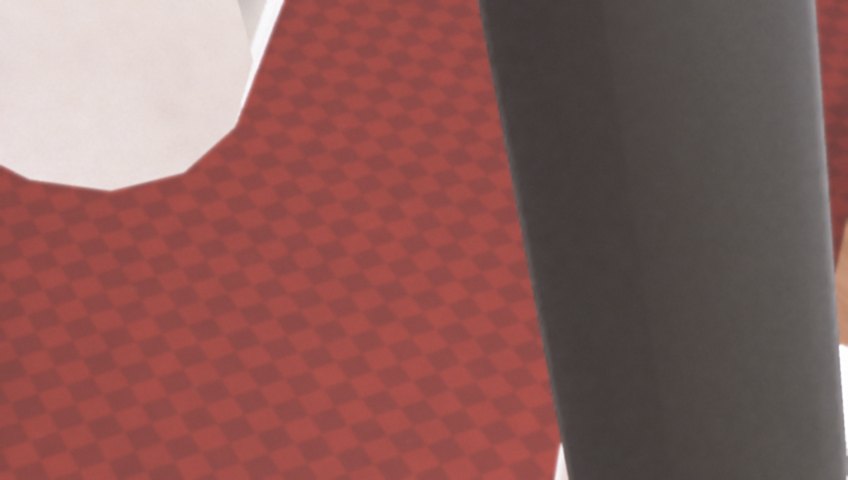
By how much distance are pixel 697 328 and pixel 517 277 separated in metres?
1.841

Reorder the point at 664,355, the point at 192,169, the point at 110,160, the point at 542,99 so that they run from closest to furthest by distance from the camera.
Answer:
the point at 542,99 < the point at 664,355 < the point at 110,160 < the point at 192,169

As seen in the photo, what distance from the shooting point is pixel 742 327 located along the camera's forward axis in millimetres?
422

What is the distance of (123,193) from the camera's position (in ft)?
7.690

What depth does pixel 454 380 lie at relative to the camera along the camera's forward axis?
7.006 ft

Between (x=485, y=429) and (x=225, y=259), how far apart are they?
372mm

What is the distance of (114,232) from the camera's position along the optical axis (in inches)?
90.24

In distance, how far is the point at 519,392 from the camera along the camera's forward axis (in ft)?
6.975

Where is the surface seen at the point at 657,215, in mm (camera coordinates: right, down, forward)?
(45, -5, 402)

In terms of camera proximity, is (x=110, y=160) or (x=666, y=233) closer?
(x=666, y=233)

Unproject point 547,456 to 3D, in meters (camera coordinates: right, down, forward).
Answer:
(0.122, 0.214, 2.059)

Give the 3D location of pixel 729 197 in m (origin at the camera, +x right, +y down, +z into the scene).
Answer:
(0.059, -0.008, 0.402)

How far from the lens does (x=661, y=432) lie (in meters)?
0.439

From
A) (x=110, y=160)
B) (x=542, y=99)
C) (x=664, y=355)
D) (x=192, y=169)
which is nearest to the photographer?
(x=542, y=99)

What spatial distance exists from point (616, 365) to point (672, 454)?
0.026 m

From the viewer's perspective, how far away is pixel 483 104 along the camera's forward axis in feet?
8.192

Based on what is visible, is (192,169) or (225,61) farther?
(192,169)

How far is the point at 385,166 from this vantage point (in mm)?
2399

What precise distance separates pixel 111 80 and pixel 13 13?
0.082 ft

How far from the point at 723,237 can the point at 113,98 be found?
13.7 centimetres

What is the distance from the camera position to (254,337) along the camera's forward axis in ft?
7.129

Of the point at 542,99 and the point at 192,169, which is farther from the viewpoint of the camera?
the point at 192,169

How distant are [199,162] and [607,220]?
2.008m
